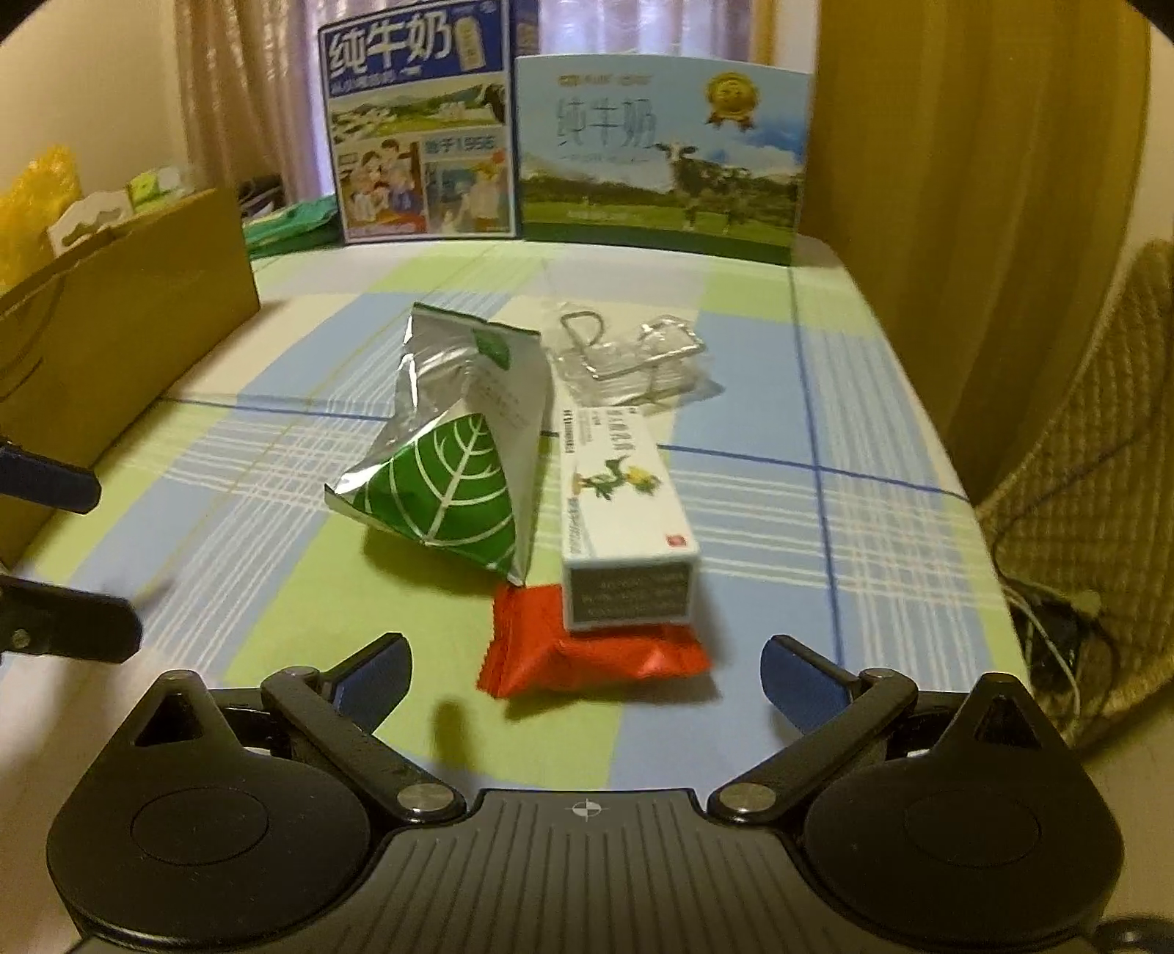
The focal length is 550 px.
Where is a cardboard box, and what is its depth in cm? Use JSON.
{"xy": [629, 544], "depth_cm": 15.0}
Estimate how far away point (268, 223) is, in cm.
52.0
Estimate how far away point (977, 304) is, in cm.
55.4
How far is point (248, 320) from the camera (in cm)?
40.9
